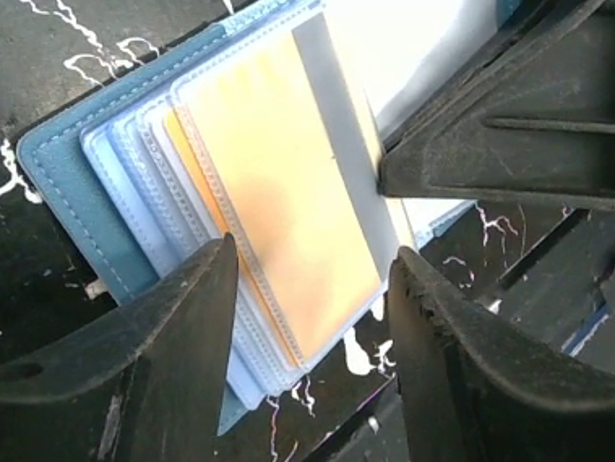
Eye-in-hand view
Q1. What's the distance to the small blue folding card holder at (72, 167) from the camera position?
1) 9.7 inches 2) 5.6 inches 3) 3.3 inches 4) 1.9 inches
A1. 2)

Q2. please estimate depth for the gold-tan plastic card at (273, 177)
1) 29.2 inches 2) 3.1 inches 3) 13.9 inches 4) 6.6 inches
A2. 4)

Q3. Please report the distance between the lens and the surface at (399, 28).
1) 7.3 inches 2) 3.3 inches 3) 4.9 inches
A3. 1)

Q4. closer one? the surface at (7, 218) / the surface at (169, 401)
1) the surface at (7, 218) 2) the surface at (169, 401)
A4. 2)

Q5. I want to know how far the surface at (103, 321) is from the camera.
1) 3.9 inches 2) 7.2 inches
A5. 1)

